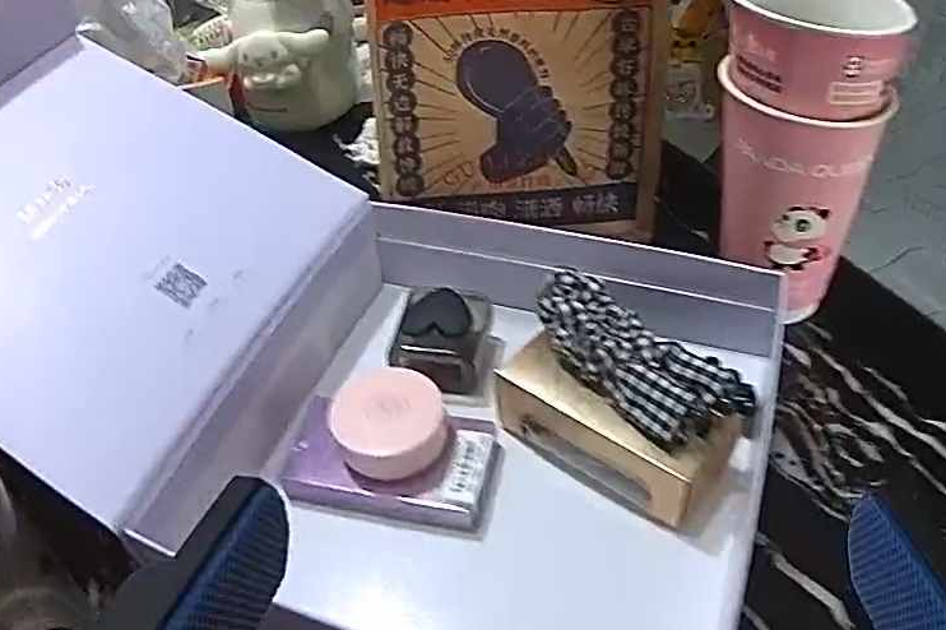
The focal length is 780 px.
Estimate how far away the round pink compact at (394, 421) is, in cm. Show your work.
Real size ≈ 4.8 cm
Opposite edges: (335, 442), (444, 405)
Size in the image = √((444 - 335)² + (442 - 405)²) = 115 px
Distance = focal length · real size / size in the image = 780 · 4.8 / 115 = 32.6 cm
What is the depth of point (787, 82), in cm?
31.9
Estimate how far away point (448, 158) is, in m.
0.406
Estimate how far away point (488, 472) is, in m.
0.333
